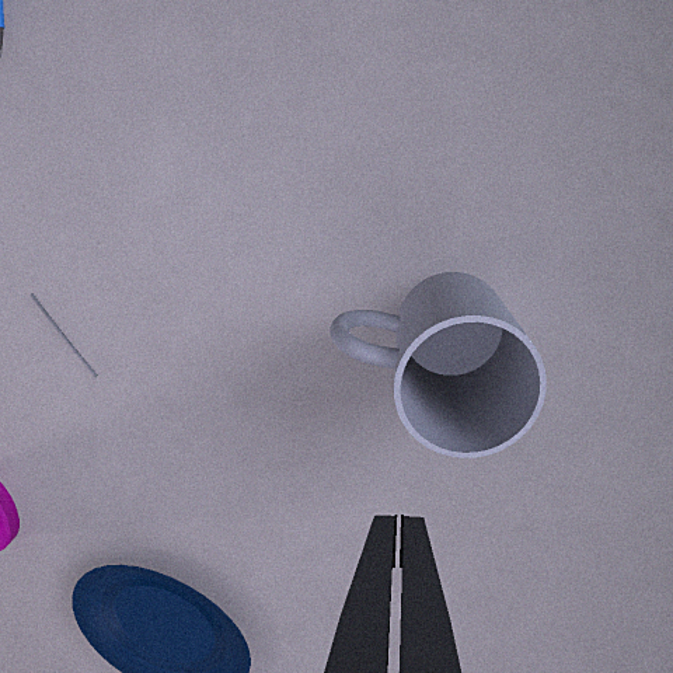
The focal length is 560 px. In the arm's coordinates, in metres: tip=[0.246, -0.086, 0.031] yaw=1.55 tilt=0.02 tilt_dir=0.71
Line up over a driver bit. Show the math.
Driver bit: at (63, 335)
Where the gripper would land: (401, 364)
Offset right in the picture ≈ -0.249 m
Offset up in the picture ≈ -0.029 m (measured parallel to the ground, though from here the point appears above the landing spot)
Picture right, in the arm's axes = (cos(yaw), sin(yaw)) = (cos(1.55), sin(1.55)) = (0.021, 1.000)
Picture up, in the arm's axes = (-sin(yaw), cos(yaw)) = (-1.000, 0.021)
Move = offset right * picture right + offset up * picture up = -0.249 * (0.021, 1.000) + (-0.029) * (-1.000, 0.021) = (0.024, -0.250) m
Target = tip + move = (0.246, -0.086) + (0.024, -0.250) = (0.270, -0.336) m
Length of the move = sqrt(0.024^2 + (-0.250)^2) = 0.251 m
Lined up before the move (within 0.02 m)? 0.251 >= 0.02, so no
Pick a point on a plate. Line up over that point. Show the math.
Plate: at (156, 624)
Where the gripper would land: (401, 364)
Offset right in the picture ≈ -0.219 m
Offset up in the picture ≈ -0.308 m
Picture right, in the arm's axes = (cos(yaw), sin(yaw)) = (cos(1.55), sin(1.55)) = (0.021, 1.000)
Picture up, in the arm's axes = (-sin(yaw), cos(yaw)) = (-1.000, 0.021)
Move = offset right * picture right + offset up * picture up = -0.219 * (0.021, 1.000) + (-0.308) * (-1.000, 0.021) = (0.303, -0.225) m
Target = tip + move = (0.246, -0.086) + (0.303, -0.225) = (0.549, -0.311) m
Length of the move = sqrt(0.303^2 + (-0.225)^2) = 0.377 m
Lined up before the move (within 0.02 m)? 0.377 >= 0.02, so no
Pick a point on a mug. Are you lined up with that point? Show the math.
Mug: at (456, 366)
Where the gripper would land: (401, 364)
Offset right in the picture ≈ 0.037 m
Offset up in the picture ≈ -0.038 m
Picture right, in the arm's axes = (cos(yaw), sin(yaw)) = (cos(1.55), sin(1.55)) = (0.021, 1.000)
Picture up, in the arm's axes = (-sin(yaw), cos(yaw)) = (-1.000, 0.021)
Move = offset right * picture right + offset up * picture up = 0.037 * (0.021, 1.000) + (-0.038) * (-1.000, 0.021) = (0.039, 0.036) m
Target = tip + move = (0.246, -0.086) + (0.039, 0.036) = (0.285, -0.050) m
Length of the move = sqrt(0.039^2 + 0.036^2) = 0.053 m
Lined up (within 0.02 m)? 0.053 >= 0.02, so no
